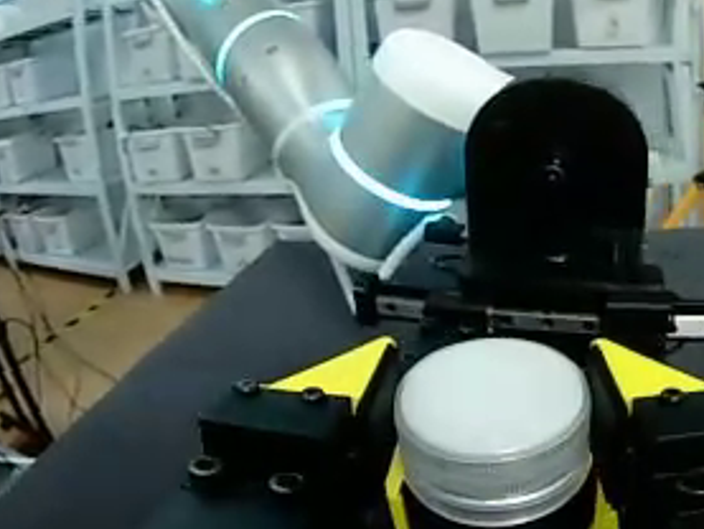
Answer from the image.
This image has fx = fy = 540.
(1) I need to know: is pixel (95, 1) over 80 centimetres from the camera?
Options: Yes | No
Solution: Yes
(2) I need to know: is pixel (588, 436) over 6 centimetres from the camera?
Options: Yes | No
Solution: Yes
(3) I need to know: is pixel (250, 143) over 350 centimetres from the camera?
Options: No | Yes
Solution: No
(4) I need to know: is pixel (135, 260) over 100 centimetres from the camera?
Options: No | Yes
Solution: Yes
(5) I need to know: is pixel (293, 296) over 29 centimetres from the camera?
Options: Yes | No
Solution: Yes
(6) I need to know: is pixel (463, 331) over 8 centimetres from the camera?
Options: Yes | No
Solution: Yes
